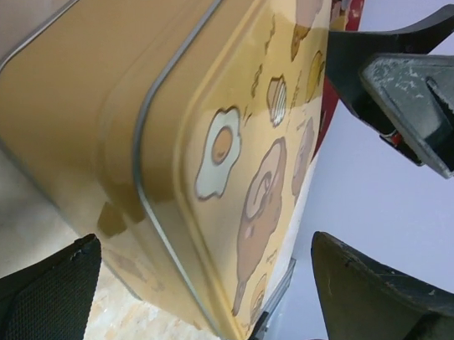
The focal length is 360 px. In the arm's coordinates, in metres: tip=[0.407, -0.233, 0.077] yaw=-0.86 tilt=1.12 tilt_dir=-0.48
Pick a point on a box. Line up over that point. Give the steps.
Box: pixel (154, 96)
Where the gripper would land: (206, 242)
Error right in the picture ~ -0.031 m
Error up in the picture ~ 0.067 m
Picture right, in the arm's axes = (cos(yaw), sin(yaw)) = (cos(-0.86), sin(-0.86)) = (0.652, -0.758)
Picture up, in the arm's axes = (-sin(yaw), cos(yaw)) = (0.758, 0.652)
Move = error right * picture right + error up * picture up = -0.031 * (0.652, -0.758) + 0.067 * (0.758, 0.652) = (0.031, 0.067) m
New position = tip + move = (0.407, -0.233) + (0.031, 0.067) = (0.438, -0.166) m
Length of the move = sqrt(0.031**2 + 0.067**2) = 0.074 m
Lined up before the move (within 0.02 m)? 0.074 >= 0.02, so no
